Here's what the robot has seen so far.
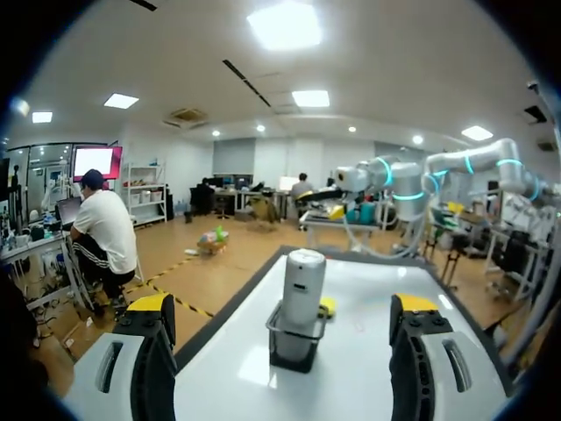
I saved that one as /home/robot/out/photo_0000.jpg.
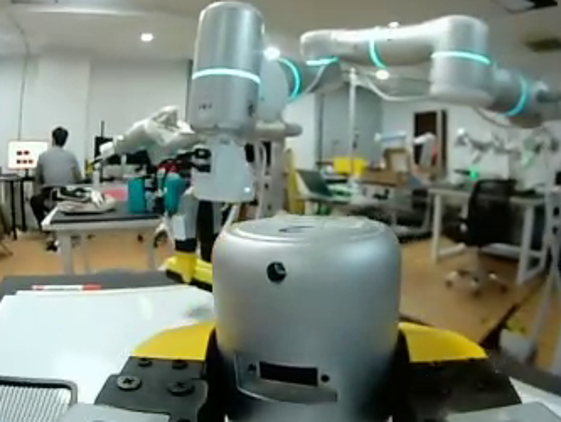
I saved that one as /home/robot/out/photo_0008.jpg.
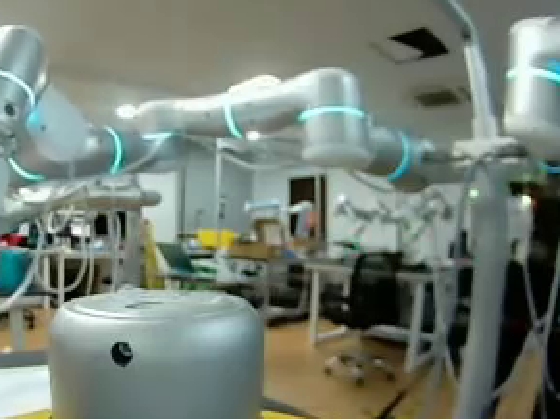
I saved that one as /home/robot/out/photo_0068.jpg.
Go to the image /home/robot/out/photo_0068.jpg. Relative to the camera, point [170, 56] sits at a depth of three hundred fifty centimetres.
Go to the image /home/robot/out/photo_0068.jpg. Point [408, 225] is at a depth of three hundred thirty-four centimetres.
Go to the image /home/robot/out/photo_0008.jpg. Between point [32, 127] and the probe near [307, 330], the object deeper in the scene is point [32, 127].
